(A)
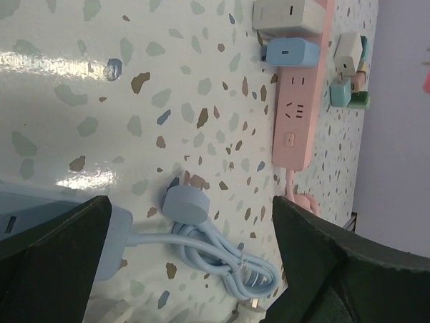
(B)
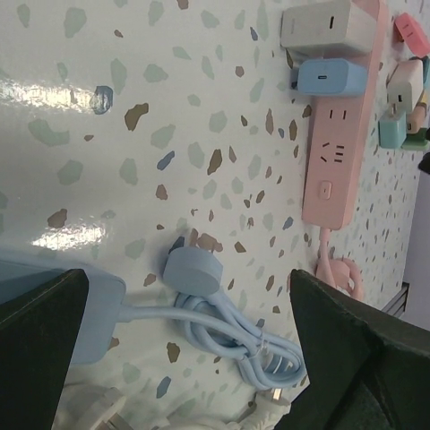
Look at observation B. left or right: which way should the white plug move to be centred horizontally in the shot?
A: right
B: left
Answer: B: left
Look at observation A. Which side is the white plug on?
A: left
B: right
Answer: B: right
